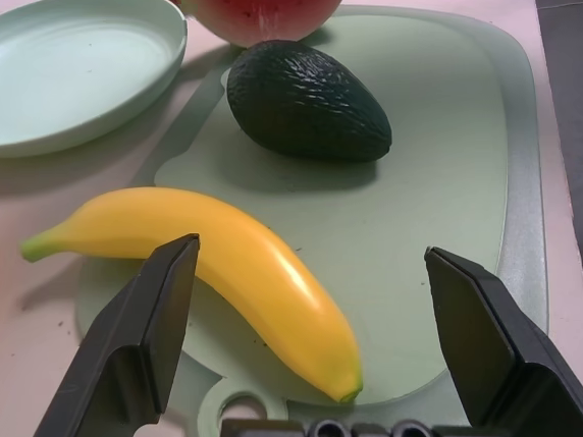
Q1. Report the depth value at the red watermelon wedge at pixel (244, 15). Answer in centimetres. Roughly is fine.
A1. 29cm.

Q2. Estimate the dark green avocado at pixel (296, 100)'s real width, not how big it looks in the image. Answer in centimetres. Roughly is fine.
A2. 6cm or so.

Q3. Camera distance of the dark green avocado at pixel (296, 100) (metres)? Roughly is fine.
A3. Estimated at 0.21m.

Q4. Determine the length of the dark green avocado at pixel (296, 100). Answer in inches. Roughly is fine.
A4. I'd put the dark green avocado at pixel (296, 100) at 3in.

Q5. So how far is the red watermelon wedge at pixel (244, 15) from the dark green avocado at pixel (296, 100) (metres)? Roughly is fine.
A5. Roughly 0.12m in a straight line.

